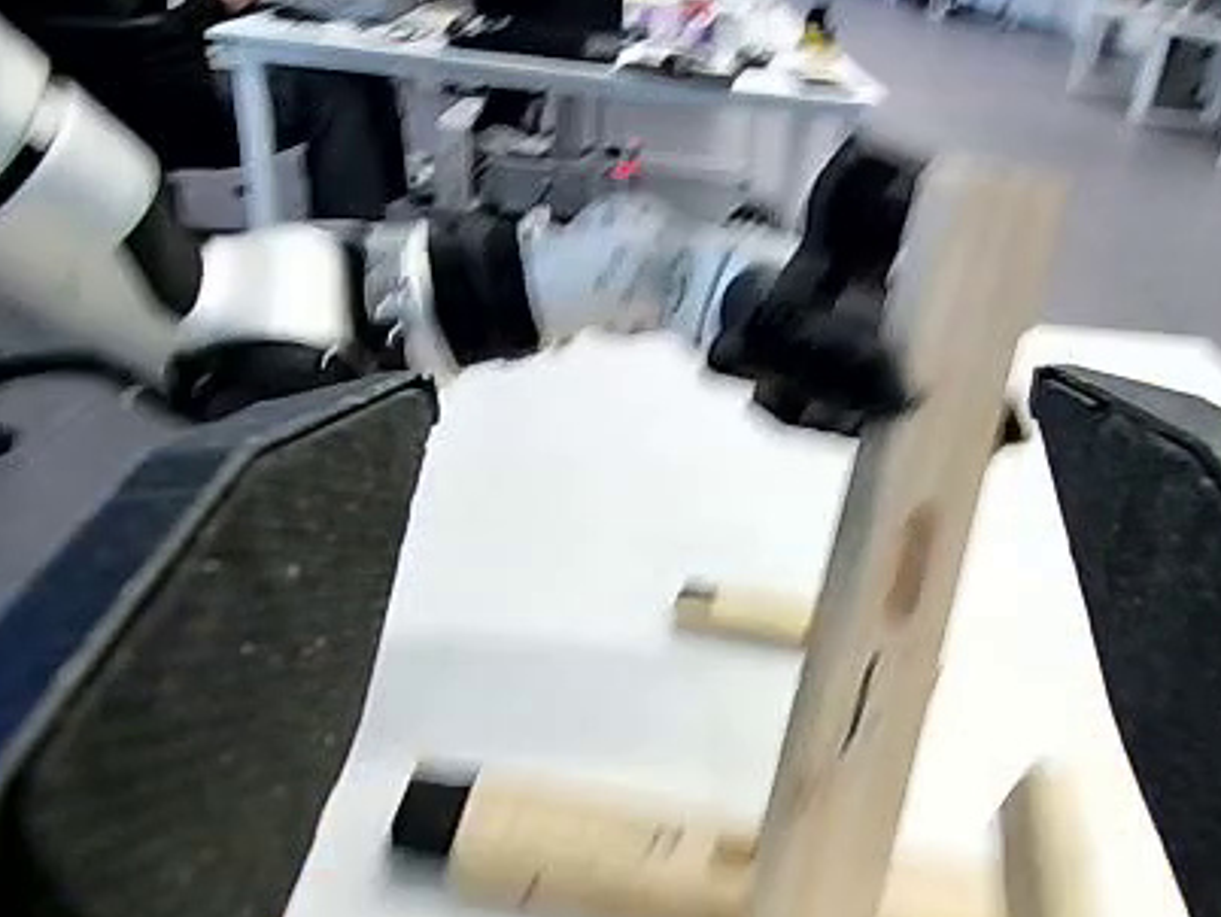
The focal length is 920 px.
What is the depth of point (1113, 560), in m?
0.083
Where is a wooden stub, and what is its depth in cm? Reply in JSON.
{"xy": [976, 241], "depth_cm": 24.2}
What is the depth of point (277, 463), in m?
0.070
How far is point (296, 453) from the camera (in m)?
0.073
